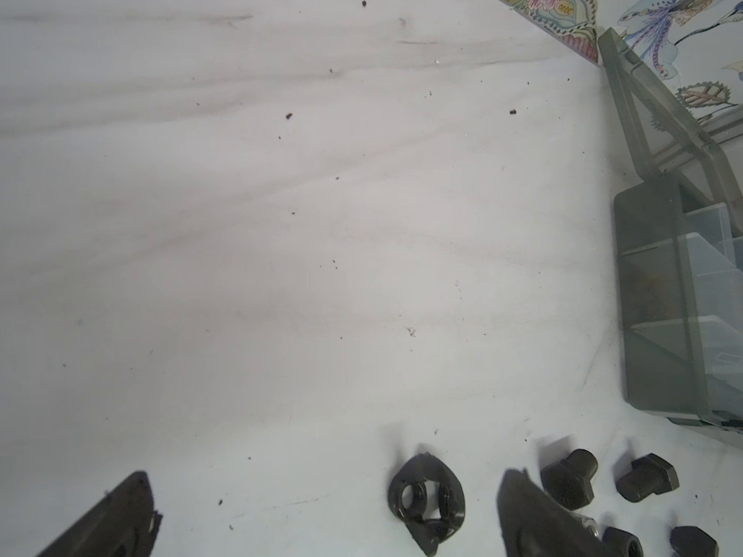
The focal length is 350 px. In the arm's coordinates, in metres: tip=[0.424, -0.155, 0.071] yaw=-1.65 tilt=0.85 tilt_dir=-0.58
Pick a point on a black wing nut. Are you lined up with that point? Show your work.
Black wing nut: pixel (425, 503)
Where the gripper would land, going straight down: (259, 456)
Gap right in the picture ≈ 0.082 m
Gap up in the picture ≈ -0.026 m
Picture right, in the arm's axes = (cos(yaw), sin(yaw)) = (cos(-1.65), sin(-1.65)) = (-0.079, -0.997)
Picture up, in the arm's axes = (-sin(yaw), cos(yaw)) = (0.997, -0.079)
Move = gap right × picture right + gap up × picture up = 0.082 × (-0.079, -0.997) + (-0.026) × (0.997, -0.079) = (-0.032, -0.080) m
Target = tip + move = (0.424, -0.155) + (-0.032, -0.080) = (0.392, -0.235) m
Length of the move = √((-0.032)² + (-0.080)²) = 0.086 m
Lined up (within 0.02 m)? 0.086 ≥ 0.02, so no
